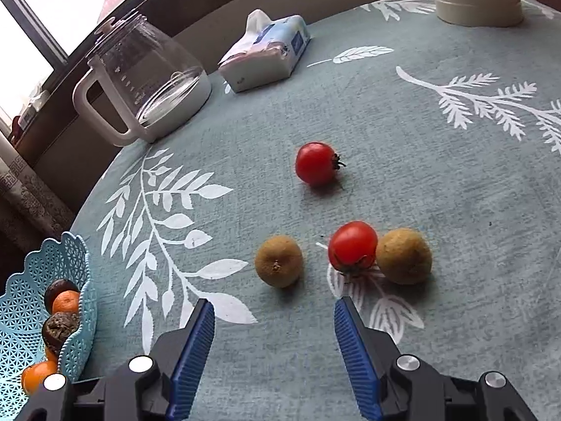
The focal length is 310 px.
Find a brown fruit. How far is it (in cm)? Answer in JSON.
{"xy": [60, 285], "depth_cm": 24.5}
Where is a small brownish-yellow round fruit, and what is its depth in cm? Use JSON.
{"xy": [278, 258], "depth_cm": 16.1}
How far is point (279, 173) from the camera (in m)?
0.236
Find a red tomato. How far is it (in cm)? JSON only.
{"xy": [352, 245], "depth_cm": 14.3}
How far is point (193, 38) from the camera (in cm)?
55.7
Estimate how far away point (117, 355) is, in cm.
20.1
